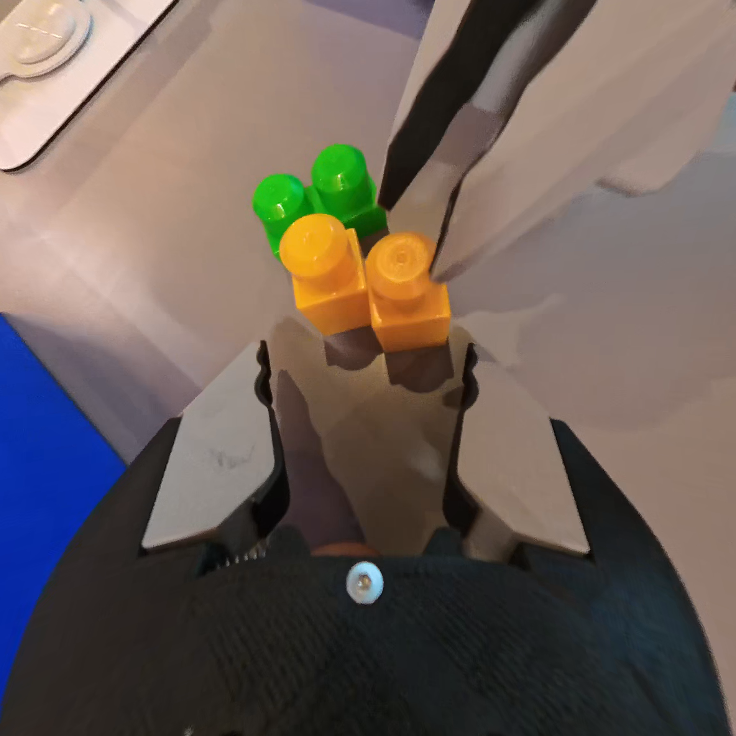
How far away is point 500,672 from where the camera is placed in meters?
0.041

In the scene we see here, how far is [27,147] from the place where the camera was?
242mm

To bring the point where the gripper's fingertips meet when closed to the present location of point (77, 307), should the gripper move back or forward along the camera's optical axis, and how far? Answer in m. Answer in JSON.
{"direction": "forward", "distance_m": 0.049}

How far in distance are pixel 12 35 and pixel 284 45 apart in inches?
10.58

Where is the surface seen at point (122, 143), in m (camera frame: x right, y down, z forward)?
(-0.182, -0.167, 0.229)

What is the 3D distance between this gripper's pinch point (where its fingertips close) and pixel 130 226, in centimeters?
18.9

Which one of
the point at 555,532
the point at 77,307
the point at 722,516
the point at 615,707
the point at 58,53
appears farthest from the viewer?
the point at 58,53

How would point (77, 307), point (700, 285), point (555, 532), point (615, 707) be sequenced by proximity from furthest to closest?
point (77, 307) → point (700, 285) → point (555, 532) → point (615, 707)

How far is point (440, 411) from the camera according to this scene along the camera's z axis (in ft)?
0.487

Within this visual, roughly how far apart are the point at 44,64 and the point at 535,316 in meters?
0.427

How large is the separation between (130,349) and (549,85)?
22.4cm

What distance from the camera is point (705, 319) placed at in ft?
0.449

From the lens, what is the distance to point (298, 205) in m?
0.146

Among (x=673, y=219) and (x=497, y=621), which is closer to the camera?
(x=497, y=621)

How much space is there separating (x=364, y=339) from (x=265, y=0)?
288mm

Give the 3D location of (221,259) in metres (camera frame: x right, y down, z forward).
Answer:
(-0.090, -0.067, 0.191)

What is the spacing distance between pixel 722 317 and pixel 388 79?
0.226 meters

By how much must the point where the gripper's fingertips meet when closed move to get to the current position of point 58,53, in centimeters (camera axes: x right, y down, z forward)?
(-25.6, -24.6, 10.2)

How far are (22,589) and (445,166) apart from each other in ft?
0.800

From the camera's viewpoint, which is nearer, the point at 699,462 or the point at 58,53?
the point at 699,462

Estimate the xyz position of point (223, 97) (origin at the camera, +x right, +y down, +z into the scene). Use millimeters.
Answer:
(-104, -194, 222)

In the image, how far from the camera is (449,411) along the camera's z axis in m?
0.147

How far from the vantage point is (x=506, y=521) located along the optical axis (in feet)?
0.205

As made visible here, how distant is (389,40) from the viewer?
20.6 centimetres

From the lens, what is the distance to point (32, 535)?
0.327 feet

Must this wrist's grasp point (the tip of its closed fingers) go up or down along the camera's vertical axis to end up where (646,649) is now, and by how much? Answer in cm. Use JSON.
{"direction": "down", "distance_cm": 5.6}

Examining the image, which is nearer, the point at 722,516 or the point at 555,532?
the point at 555,532
